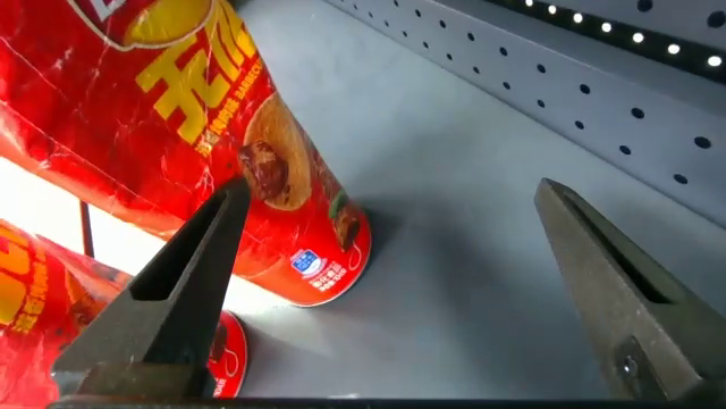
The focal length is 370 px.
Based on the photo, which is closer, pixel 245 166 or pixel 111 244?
pixel 245 166

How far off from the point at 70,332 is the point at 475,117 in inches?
8.68

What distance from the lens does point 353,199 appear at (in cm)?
22.7

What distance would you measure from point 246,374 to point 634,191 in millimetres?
210

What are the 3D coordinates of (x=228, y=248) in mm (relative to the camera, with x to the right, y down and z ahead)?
(-38, 12, 105)

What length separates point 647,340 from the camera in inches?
2.83

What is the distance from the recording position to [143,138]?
0.324ft

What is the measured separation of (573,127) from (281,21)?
1.017 ft

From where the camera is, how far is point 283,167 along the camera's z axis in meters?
0.136

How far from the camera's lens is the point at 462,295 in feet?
0.570

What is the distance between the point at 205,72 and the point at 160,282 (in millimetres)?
60

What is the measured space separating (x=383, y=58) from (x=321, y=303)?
19.3 cm

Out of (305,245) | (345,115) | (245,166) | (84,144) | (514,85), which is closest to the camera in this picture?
(84,144)

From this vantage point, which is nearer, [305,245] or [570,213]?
[570,213]

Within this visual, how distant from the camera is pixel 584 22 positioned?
0.541 ft

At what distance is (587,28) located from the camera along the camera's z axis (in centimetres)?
16.6

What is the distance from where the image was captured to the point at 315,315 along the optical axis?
7.66 inches

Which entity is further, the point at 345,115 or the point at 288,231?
the point at 345,115

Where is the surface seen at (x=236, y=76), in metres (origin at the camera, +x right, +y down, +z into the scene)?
(-0.039, -0.040, 0.114)

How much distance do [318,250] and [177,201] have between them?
0.067 meters

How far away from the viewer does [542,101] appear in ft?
0.638

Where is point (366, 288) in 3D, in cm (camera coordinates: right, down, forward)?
(0.3, 4.4, 19.3)

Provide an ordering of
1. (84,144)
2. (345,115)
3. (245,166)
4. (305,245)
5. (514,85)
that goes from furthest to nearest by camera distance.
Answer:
(345,115) > (514,85) > (305,245) > (245,166) > (84,144)
